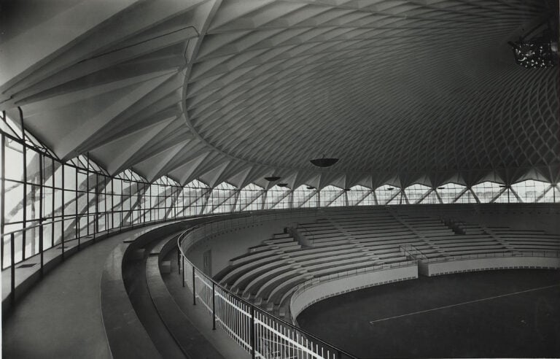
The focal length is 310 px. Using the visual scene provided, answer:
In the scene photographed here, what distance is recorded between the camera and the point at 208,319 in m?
7.29

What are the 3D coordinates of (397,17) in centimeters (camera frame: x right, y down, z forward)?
(516, -713, 1372)

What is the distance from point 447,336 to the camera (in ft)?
53.2

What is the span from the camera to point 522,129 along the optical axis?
37156mm

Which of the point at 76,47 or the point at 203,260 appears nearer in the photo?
the point at 76,47

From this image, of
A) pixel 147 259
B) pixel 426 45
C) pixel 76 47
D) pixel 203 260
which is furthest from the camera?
pixel 203 260

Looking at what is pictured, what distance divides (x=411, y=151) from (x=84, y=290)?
4210 cm

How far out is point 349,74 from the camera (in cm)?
1897

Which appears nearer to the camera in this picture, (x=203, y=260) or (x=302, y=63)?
(x=302, y=63)

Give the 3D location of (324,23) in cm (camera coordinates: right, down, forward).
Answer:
(180, -627, 1252)

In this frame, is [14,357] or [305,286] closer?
[14,357]

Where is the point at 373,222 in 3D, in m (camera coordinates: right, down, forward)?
(12.06, 5.49, 40.03)

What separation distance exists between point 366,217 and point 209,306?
35.5 metres

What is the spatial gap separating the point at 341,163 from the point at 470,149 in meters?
18.0

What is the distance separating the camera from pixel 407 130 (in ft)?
118

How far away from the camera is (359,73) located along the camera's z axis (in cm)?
1906

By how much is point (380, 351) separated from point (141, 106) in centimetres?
1580

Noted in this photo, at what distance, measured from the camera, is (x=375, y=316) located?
1917cm

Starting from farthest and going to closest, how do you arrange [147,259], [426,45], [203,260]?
1. [203,260]
2. [426,45]
3. [147,259]

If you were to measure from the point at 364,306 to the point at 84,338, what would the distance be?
65.1 feet

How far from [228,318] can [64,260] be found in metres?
7.20

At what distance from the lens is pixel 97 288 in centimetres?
736

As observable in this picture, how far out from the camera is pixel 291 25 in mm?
11766
